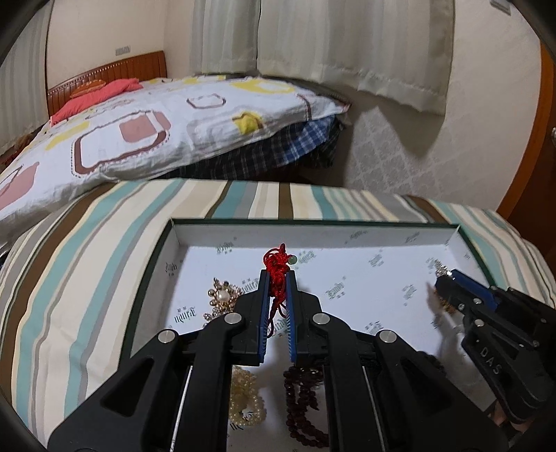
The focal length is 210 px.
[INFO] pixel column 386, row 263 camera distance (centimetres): 20
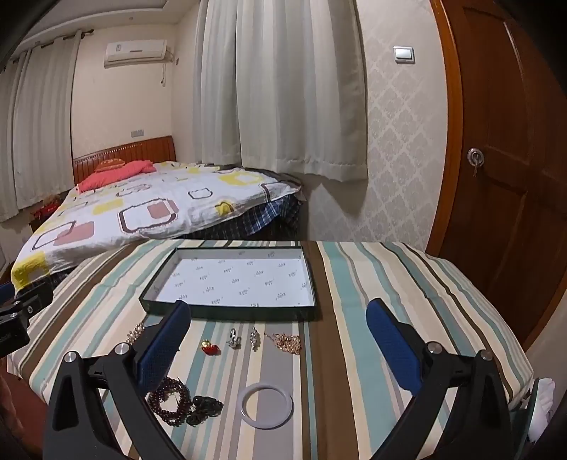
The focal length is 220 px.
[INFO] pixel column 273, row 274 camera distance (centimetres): 49
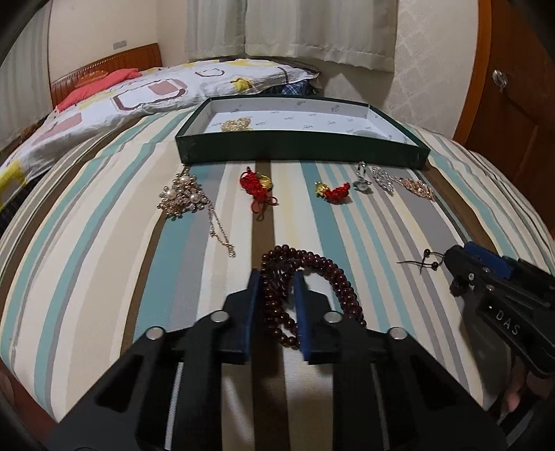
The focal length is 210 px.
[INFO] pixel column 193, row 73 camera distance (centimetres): 66
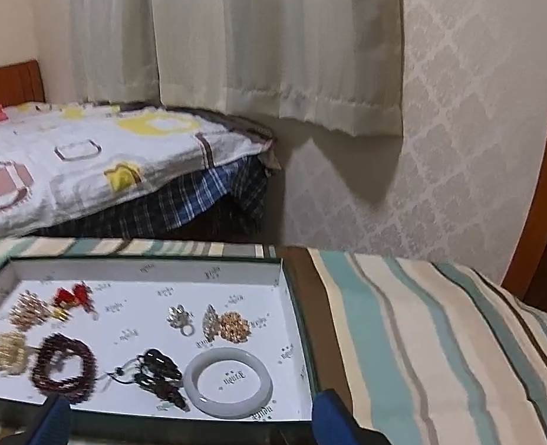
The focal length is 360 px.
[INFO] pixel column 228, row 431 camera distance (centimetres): 20
